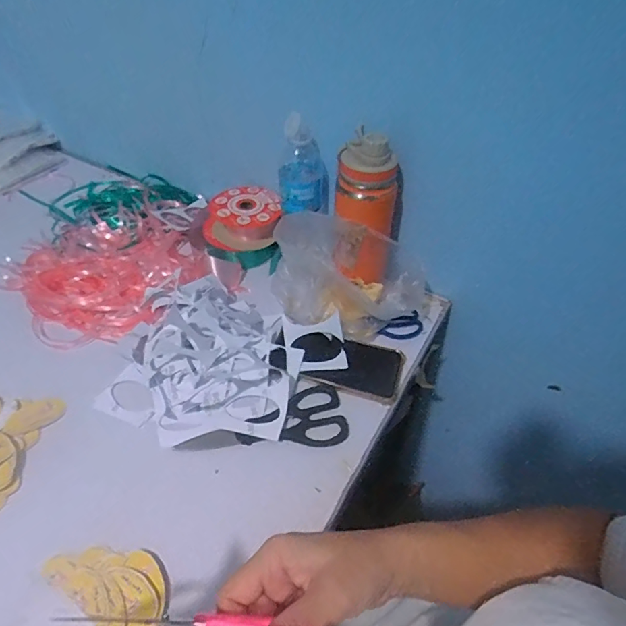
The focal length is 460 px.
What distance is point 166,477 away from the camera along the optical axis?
50.2cm

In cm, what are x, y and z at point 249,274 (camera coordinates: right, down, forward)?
(-10.0, -6.0, 72.1)

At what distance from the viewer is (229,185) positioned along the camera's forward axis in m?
0.792

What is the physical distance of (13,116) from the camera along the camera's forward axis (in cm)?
97.6

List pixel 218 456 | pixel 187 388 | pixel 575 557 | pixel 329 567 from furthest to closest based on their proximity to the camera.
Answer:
pixel 187 388
pixel 218 456
pixel 575 557
pixel 329 567

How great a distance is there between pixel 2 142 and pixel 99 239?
1.286 ft

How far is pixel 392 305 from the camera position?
0.590m

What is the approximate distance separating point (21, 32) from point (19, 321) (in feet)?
1.979

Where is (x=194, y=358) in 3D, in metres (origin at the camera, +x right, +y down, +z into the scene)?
(-0.149, 0.057, 0.580)

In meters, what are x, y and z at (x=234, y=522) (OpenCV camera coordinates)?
(-0.079, 0.211, 0.464)

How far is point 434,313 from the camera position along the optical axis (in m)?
0.665

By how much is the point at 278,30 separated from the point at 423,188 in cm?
26.7

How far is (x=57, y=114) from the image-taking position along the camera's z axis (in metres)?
0.951

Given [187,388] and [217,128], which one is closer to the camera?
[187,388]

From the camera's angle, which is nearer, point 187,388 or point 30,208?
point 187,388

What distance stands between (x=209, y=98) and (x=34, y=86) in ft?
1.615

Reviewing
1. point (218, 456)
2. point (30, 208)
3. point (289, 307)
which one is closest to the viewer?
point (218, 456)

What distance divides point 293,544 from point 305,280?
0.371 metres

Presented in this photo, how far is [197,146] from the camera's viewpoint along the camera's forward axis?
0.786 meters

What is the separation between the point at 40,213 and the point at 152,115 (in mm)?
263

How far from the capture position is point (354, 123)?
0.578 m

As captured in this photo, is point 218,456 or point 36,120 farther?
point 36,120

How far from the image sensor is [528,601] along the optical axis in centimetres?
28.0
